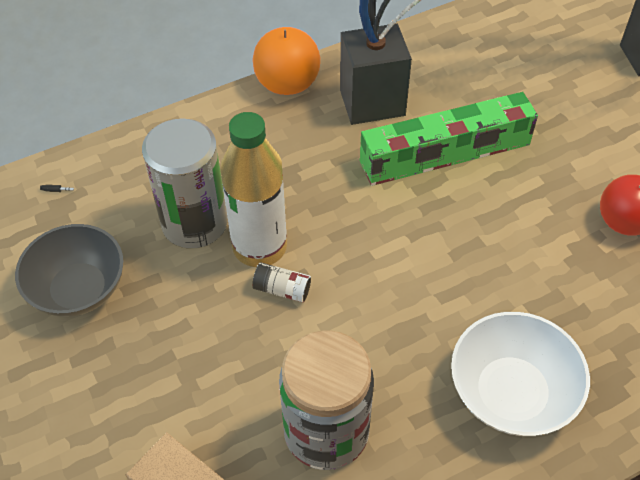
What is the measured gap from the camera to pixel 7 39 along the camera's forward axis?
6.631 ft

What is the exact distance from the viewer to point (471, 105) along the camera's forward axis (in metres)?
0.919

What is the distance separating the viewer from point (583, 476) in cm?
74.0

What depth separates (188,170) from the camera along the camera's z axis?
778 mm

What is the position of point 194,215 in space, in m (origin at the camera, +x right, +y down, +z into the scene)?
(-0.117, -0.023, 0.828)

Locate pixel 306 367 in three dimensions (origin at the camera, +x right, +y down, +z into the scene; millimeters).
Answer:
(-10, 96, 668)

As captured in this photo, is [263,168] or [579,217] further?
[579,217]

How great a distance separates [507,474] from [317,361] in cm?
20.2

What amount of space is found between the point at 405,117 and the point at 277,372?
335 mm

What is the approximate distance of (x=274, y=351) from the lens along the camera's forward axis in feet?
2.655

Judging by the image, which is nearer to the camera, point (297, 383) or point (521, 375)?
point (297, 383)

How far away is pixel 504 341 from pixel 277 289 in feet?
0.693

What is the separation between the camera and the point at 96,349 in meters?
0.812

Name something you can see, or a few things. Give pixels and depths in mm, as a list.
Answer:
- jar (326, 399): 653 mm
- can (186, 182): 788 mm

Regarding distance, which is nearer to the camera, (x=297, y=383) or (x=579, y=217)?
(x=297, y=383)

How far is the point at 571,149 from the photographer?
946mm

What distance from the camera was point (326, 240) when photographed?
880 mm

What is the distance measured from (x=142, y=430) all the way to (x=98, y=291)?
5.89 inches
